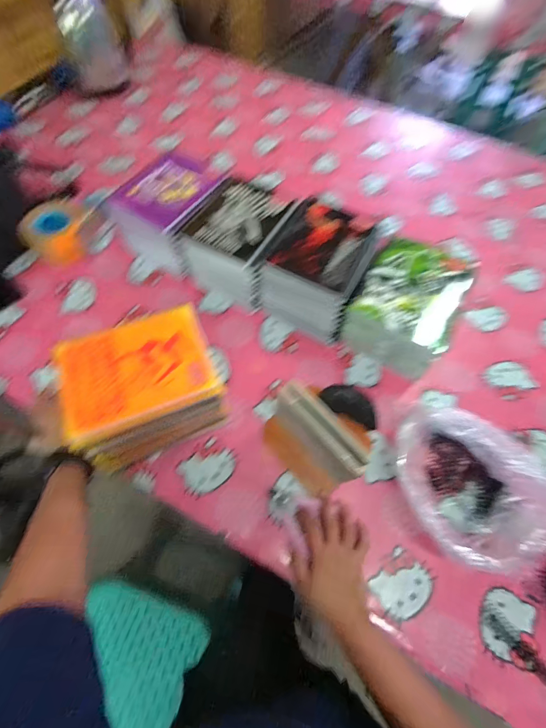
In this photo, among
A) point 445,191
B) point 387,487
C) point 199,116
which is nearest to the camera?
point 387,487

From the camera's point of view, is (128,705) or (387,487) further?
(128,705)

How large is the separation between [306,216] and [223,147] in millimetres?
455

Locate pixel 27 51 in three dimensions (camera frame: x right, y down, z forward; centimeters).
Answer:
(-83.0, -105.5, 107.1)

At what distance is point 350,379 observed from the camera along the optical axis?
1.882ft

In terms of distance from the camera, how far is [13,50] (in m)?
1.037

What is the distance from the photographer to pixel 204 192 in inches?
24.03

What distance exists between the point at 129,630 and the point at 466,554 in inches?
24.46

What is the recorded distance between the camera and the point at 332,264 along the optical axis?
53.6cm

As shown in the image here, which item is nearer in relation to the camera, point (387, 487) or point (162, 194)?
point (387, 487)

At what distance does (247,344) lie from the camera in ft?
1.960

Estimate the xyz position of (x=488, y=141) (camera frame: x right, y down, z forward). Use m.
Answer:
(0.597, -0.617, 0.879)

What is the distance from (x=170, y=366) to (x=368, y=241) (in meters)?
0.398

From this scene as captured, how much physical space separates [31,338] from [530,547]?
0.832 metres

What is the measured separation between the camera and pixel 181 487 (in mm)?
488

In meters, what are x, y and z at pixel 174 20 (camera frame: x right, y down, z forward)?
(-0.361, -1.263, 1.165)

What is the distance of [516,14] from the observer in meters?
1.563

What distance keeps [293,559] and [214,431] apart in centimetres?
22.0

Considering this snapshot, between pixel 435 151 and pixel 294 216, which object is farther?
pixel 435 151

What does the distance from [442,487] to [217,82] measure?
1260 millimetres

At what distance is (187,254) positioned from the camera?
23.33 inches

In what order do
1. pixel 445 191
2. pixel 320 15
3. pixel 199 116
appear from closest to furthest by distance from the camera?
pixel 445 191, pixel 199 116, pixel 320 15

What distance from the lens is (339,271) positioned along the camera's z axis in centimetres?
53.1
